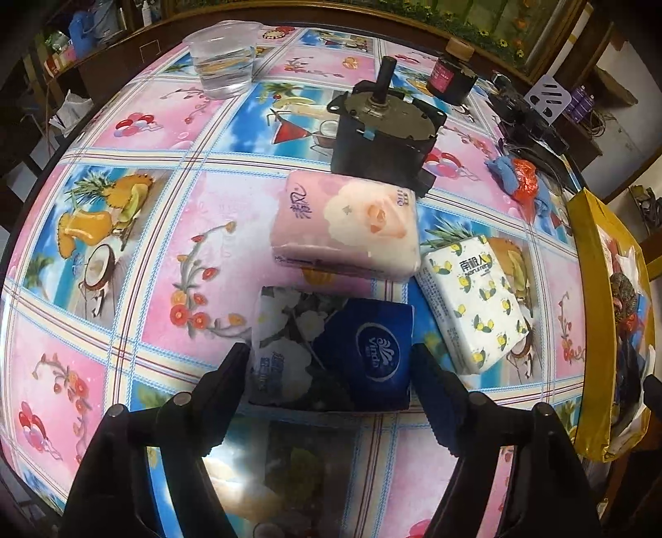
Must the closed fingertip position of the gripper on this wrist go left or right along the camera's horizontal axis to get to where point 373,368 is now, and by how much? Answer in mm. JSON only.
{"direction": "right", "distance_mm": 19}

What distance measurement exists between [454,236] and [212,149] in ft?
0.646

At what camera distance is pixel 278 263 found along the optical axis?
0.466 ft

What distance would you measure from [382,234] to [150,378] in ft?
0.495

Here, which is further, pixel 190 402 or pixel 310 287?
pixel 310 287

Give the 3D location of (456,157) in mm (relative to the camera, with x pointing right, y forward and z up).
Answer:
(122, 203, 117)

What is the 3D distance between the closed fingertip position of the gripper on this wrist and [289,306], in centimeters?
3.5

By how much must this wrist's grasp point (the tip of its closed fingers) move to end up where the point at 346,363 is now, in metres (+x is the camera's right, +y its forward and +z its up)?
(0.007, -0.027, -0.001)

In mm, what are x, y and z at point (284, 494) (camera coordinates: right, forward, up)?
(-24, 97, -114)

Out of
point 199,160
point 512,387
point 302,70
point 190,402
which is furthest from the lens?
point 302,70

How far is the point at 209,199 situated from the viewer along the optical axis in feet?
0.497

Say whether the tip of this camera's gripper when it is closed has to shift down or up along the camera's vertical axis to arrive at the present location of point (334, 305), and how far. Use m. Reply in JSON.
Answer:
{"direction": "up", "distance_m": 0.023}

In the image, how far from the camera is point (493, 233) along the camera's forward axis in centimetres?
17.5

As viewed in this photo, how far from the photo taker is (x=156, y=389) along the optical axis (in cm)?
10.6

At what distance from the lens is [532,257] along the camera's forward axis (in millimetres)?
176

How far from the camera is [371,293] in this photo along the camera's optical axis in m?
0.143

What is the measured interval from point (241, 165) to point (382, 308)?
0.461 ft

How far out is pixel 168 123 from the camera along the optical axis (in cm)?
17.2

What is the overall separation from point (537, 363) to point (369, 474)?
15.0 centimetres

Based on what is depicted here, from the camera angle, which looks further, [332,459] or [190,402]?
[332,459]

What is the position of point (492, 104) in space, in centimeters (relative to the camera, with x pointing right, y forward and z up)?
(26.2, 27.3, 28.0)

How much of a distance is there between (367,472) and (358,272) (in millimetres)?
112

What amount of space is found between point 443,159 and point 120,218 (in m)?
0.271

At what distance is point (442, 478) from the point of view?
0.353 ft

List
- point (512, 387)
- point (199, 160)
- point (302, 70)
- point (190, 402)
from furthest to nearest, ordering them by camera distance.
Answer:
point (302, 70) → point (199, 160) → point (512, 387) → point (190, 402)

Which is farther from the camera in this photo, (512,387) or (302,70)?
(302,70)

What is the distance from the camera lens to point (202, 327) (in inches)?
4.86
